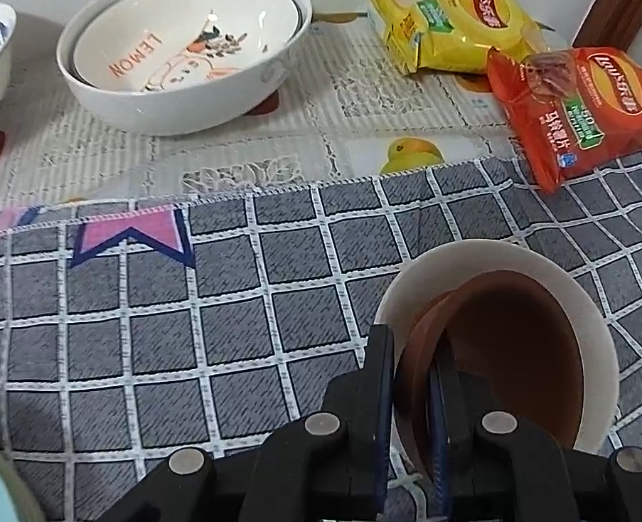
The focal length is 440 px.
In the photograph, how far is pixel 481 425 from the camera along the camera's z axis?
2.97 inches

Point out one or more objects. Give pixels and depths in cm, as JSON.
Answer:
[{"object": "small brown bowl", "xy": [513, 360], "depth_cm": 13.0}, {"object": "white bowl", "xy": [485, 249], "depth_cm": 20.3}]

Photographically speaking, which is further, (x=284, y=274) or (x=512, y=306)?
(x=284, y=274)

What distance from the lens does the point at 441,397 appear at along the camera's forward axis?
0.086 meters

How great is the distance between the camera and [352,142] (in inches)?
11.81

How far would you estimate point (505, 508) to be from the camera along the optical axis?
64 mm

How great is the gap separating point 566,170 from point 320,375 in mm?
225

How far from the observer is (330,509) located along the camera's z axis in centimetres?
6.9

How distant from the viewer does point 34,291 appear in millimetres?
228

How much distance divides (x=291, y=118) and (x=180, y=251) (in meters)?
0.135

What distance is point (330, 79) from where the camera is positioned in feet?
1.131

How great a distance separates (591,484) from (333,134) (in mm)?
284

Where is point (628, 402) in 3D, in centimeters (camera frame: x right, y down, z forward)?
(18.4, 9.3, 21.2)

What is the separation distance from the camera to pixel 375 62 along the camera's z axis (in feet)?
1.189

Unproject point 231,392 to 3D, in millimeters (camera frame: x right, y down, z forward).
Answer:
(-48, 68, 217)

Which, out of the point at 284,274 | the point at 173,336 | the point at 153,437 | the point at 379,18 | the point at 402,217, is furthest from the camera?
the point at 379,18

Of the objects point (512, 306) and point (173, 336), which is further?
point (173, 336)

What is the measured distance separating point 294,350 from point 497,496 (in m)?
0.172
